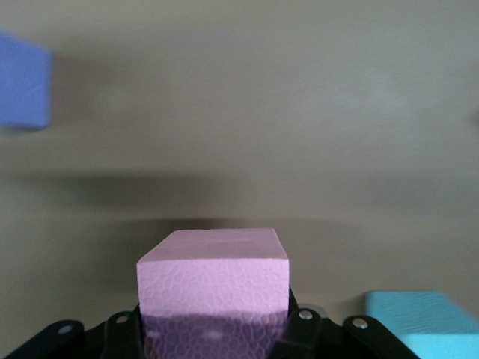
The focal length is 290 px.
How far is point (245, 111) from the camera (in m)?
0.23
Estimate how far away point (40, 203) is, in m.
0.25
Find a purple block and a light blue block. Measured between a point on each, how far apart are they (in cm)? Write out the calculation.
Purple block: pixel (22, 78), depth ≈ 20.6 cm
Light blue block: pixel (423, 324), depth ≈ 20.6 cm
Offset in the image plane ≈ 33.7 cm
Depth offset = 20.6 - 20.6 = 0.0 cm
Distance = sqrt(offset in the image plane^2 + depth offset^2) = sqrt(33.7^2 + 0.0^2) = 33.7 cm
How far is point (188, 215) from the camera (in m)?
0.25
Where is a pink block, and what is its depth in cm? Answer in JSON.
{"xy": [213, 262], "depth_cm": 10.6}
